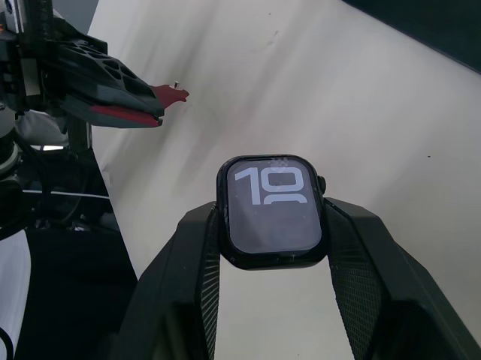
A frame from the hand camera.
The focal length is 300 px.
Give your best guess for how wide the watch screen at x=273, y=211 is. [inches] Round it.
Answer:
1
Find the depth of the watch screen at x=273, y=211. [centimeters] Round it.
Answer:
9
